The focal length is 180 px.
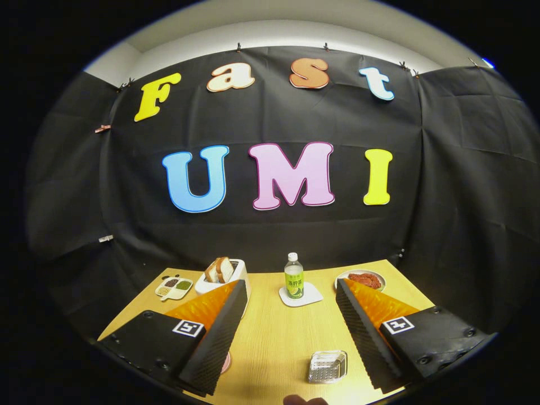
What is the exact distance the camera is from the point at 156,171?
2.579 feet

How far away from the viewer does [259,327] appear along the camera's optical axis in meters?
0.444

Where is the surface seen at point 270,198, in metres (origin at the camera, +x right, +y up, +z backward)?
(0.001, 0.018, -0.783)

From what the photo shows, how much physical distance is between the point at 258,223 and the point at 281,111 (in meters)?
0.572

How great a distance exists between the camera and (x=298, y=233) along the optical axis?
2.653ft

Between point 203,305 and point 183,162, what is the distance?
815 mm

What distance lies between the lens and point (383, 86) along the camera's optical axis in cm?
65.3

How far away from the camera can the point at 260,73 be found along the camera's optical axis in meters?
0.684

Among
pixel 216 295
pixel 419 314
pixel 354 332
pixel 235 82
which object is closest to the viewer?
pixel 419 314

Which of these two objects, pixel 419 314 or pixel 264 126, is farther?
pixel 264 126

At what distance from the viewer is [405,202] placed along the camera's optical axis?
0.759m

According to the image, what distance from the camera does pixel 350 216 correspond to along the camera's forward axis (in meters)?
0.782

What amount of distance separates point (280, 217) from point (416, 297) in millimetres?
669

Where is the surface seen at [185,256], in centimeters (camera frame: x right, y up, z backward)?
(-46.0, -32.1, -87.2)

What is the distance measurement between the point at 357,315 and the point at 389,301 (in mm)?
26

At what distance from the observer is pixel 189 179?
0.785 m

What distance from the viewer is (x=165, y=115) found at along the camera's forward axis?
0.731 meters

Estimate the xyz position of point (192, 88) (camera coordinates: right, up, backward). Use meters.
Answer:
(-0.423, 0.669, -0.703)

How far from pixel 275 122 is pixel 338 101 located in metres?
0.319

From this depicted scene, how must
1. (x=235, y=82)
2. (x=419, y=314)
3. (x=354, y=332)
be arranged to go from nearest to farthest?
(x=419, y=314), (x=354, y=332), (x=235, y=82)

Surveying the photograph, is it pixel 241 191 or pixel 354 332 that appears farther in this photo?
pixel 241 191

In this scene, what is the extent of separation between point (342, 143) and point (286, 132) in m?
0.252
